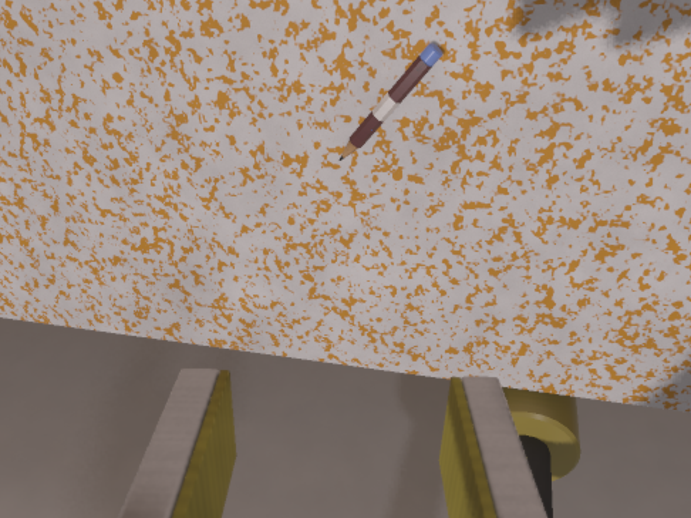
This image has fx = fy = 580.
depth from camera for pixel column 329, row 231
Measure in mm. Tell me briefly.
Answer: Roughly 442 mm.
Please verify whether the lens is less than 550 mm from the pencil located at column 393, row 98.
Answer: yes
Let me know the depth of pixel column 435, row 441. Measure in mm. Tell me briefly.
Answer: Close to 773 mm.
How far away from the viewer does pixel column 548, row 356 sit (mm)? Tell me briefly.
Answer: Estimated at 450 mm.
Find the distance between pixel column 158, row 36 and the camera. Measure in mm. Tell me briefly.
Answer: 394 mm from the camera.
